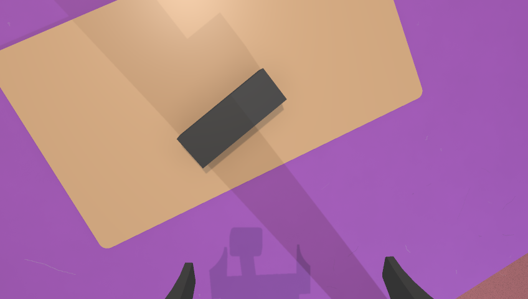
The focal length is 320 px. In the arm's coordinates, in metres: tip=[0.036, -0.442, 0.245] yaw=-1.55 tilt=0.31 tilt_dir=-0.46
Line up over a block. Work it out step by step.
Block: at (231, 118)
Where the gripper would land: (237, 152)
Gap right in the image ≈ -0.007 m
Gap up in the image ≈ 0.044 m
Image right, in the arm's axes = (cos(yaw), sin(yaw)) = (cos(-1.55), sin(-1.55)) = (0.021, -1.000)
Image up, in the arm's axes = (-sin(yaw), cos(yaw)) = (1.000, 0.021)
Move = gap right × image right + gap up × image up = -0.007 × (0.021, -1.000) + 0.044 × (1.000, 0.021) = (0.044, 0.008) m
Target = tip + move = (0.036, -0.442) + (0.044, 0.008) = (0.080, -0.434) m
Length of the move = √(0.044² + 0.008²) = 0.045 m
Lined up before the move (within 0.02 m)? 0.045 ≥ 0.02, so no
